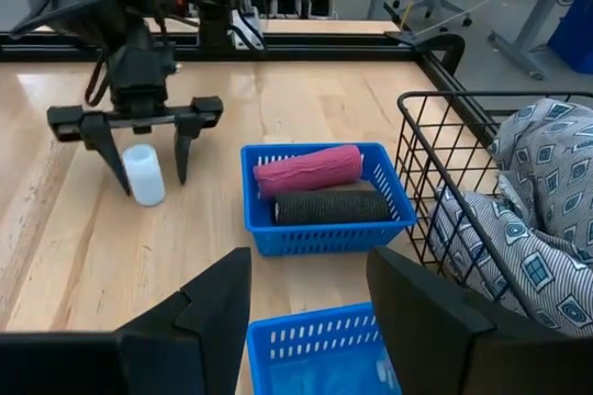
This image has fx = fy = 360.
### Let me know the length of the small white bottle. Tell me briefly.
Roughly 2.6 in.

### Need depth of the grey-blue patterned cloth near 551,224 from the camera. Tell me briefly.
Approximately 11.4 in.

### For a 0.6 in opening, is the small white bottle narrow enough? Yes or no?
No.

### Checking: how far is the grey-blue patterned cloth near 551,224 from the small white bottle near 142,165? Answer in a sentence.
It comes to 14.8 in.

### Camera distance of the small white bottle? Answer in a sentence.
The depth is 14.2 in.

